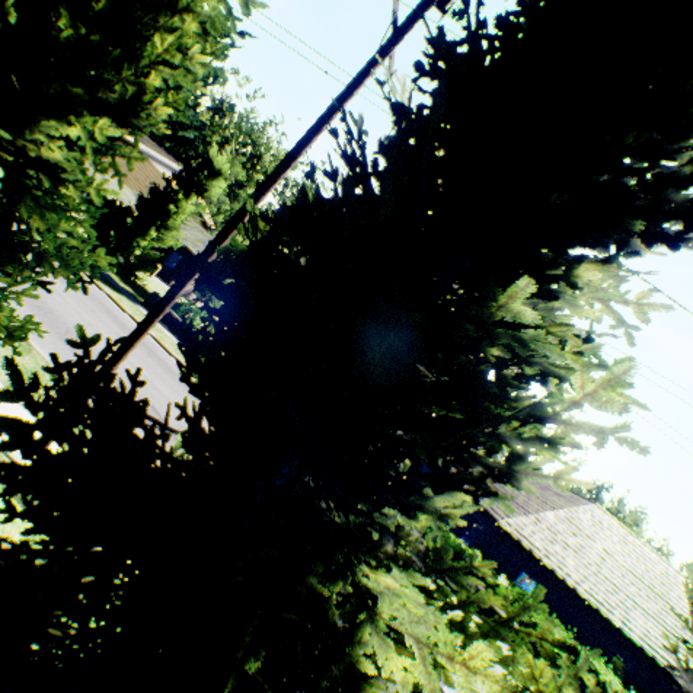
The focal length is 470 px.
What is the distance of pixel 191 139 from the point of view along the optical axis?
5564cm

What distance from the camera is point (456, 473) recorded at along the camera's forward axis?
4.10 metres

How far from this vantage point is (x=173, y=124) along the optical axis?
5409cm

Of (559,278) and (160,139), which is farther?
(160,139)

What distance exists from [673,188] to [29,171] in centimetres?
661

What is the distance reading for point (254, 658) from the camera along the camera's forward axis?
84.3 inches

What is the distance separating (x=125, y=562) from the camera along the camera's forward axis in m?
3.28

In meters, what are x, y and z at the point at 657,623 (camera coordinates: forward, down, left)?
(24.46, 13.24, -14.81)

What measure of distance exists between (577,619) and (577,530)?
437cm

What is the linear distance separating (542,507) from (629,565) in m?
4.97

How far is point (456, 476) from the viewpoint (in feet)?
13.3

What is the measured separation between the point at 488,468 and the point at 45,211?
5169 millimetres

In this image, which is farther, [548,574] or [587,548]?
[587,548]

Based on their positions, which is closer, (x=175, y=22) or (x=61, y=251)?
(x=175, y=22)

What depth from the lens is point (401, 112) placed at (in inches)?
147

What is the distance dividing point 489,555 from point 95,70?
24935 mm

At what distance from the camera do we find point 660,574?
27.2 metres

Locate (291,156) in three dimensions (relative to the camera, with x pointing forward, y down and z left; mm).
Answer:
(7394, -3113, 907)

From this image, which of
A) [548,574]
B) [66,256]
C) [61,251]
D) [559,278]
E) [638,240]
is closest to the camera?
[559,278]

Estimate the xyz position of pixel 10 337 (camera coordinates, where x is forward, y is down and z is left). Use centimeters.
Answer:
(588, -14, 450)

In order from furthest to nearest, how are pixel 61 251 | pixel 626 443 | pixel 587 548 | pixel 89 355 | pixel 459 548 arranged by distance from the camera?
pixel 587 548 > pixel 459 548 > pixel 61 251 > pixel 89 355 > pixel 626 443

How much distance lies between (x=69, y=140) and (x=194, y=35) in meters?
2.09

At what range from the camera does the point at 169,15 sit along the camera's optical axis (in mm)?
5091
